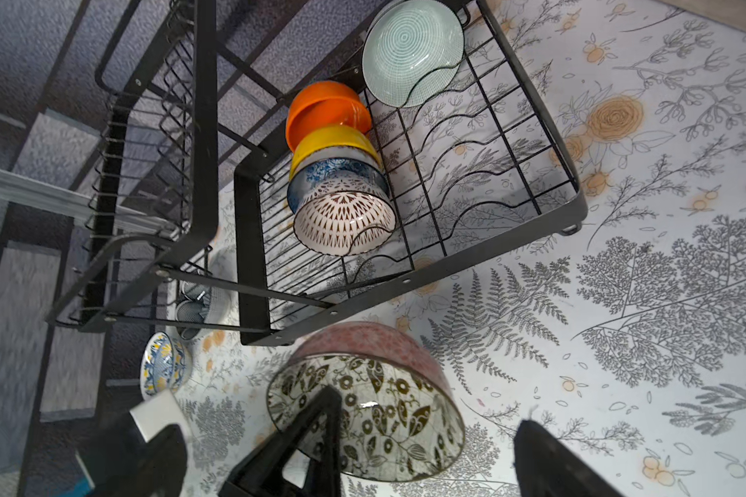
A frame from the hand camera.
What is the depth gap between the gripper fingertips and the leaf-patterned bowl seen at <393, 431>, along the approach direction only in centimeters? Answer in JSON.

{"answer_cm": 10.5}

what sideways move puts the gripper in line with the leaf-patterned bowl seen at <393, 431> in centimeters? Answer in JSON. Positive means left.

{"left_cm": -3.3}

